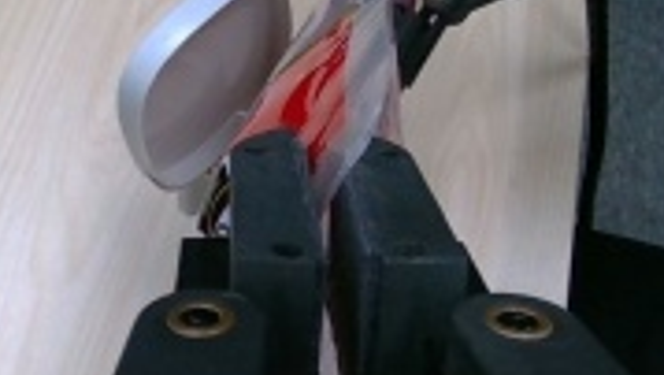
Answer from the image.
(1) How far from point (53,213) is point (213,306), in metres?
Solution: 0.358 metres
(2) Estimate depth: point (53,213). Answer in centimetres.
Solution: 40.9 centimetres
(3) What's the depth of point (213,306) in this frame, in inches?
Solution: 3.0 inches
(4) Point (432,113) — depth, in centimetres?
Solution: 45.0 centimetres
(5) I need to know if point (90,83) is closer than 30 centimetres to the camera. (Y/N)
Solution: N
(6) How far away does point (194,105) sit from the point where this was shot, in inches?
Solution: 10.9 inches
